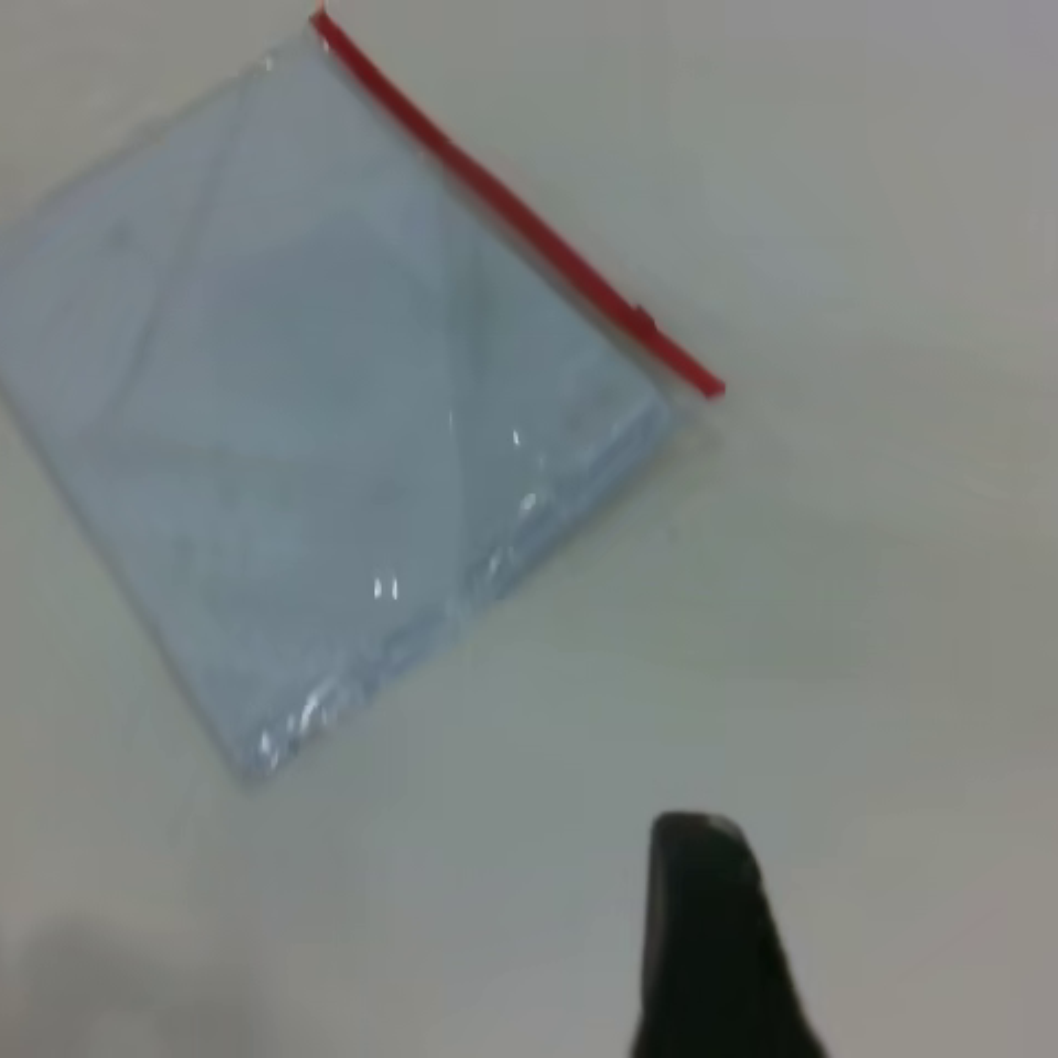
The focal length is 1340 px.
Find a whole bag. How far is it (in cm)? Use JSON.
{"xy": [311, 419], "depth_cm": 56.4}
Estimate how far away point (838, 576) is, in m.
0.485
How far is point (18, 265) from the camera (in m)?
0.638
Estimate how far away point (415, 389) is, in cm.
55.9
